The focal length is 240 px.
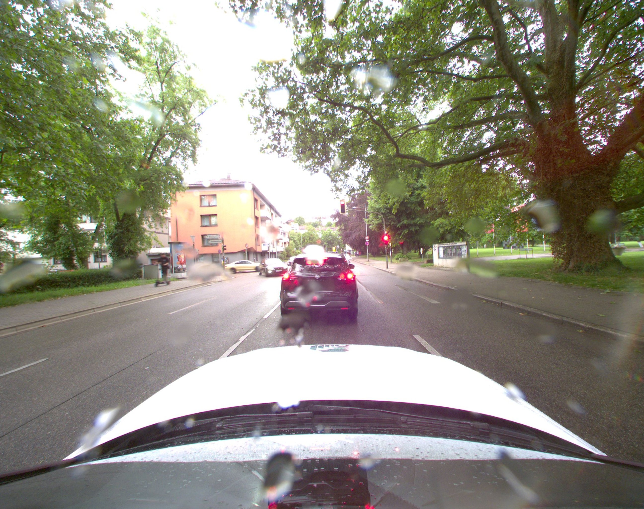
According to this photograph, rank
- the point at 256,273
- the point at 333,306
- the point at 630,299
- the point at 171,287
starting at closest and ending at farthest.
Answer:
the point at 333,306, the point at 630,299, the point at 171,287, the point at 256,273

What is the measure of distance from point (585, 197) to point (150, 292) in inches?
738

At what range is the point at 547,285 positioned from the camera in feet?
27.6

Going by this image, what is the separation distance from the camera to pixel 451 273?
14.1 meters

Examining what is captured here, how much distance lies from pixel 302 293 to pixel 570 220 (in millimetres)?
10799

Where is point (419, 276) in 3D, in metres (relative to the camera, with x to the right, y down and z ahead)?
(5.52, 1.38, 14.37)

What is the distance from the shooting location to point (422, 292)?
9.49m

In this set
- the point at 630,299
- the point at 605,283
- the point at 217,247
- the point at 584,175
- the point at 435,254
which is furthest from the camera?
the point at 217,247

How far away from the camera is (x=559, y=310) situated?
18.1 feet

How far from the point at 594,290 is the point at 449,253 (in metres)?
11.3

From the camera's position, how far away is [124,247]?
17119mm

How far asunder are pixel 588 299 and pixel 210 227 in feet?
119

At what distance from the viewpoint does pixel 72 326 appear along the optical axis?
6283 millimetres

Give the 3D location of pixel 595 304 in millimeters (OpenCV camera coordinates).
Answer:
(6355, 1198, 5695)

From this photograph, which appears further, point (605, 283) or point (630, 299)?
point (605, 283)

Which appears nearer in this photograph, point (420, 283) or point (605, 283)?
point (605, 283)

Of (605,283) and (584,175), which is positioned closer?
(605,283)

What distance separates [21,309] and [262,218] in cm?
3483

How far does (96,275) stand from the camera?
1513 centimetres

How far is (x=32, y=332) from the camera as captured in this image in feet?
19.8

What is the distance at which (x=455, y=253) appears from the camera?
1719 centimetres

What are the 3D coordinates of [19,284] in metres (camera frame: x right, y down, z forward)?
(-14.68, 1.47, 11.51)

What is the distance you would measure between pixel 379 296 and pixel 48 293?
46.1 ft
